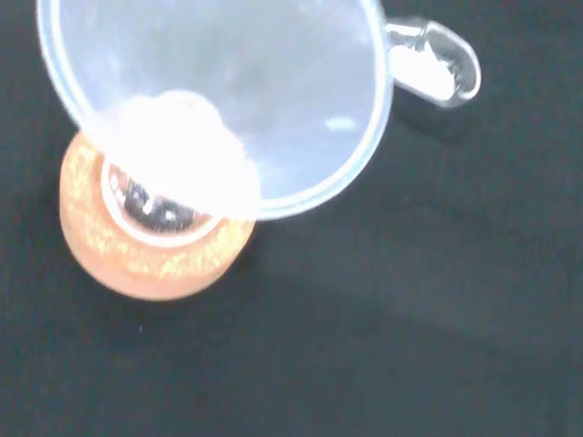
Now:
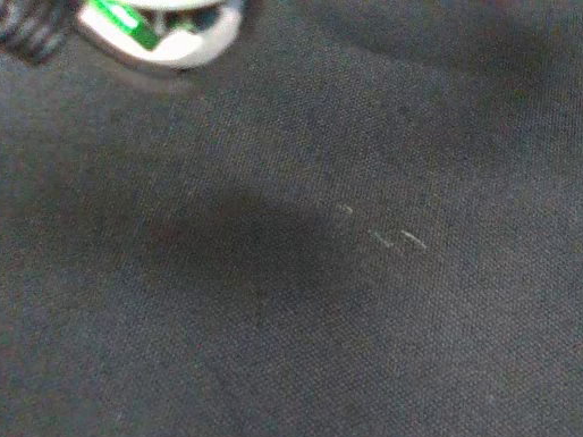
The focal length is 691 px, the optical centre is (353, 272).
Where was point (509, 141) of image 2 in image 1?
[464, 175]
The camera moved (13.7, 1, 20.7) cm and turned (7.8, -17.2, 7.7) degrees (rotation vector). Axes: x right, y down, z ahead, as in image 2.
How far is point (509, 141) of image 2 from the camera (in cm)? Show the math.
Match in image 1: (464, 175)
Lens distortion: small
Corrected for the turn = (464, 175) rotated by (-7.8, 17.2, -7.7) degrees = (682, 235)
Disparity in x = 682 - 509 = 173 px
Pixels from centre = 682 - 353 = 329 px
Depth = (focal length × move right - pixels from centre × move ahead) / disparity = (691 × 13.7 - 329 × 20.7) / 173 = (9466.7 - 6810.3) / 173 = 2656.4 / 173 = 15.4 cm
